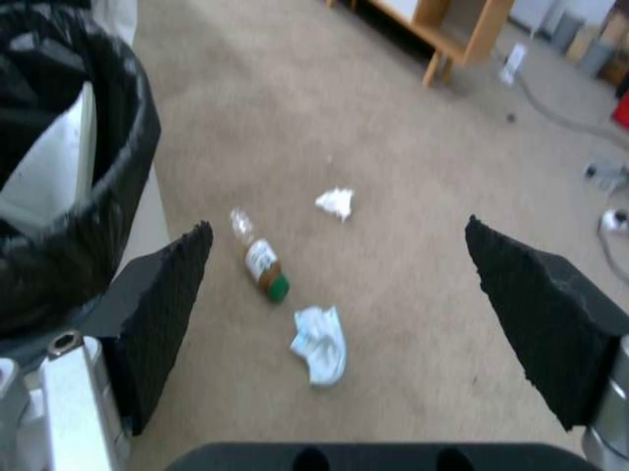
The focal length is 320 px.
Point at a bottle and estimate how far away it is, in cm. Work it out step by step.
Location: (261, 259)
Endpoints: (232, 211), (283, 298)
Span in the image = √((283 - 232)² + (298 - 211)²) = 101 px
Actual span ≈ 20.3 cm
Distance = focal length × actual span / span in the image = 320 × 20.3 / 101 = 64.3 cm
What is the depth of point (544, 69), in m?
2.531
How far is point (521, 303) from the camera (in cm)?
9.5
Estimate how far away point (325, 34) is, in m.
1.521
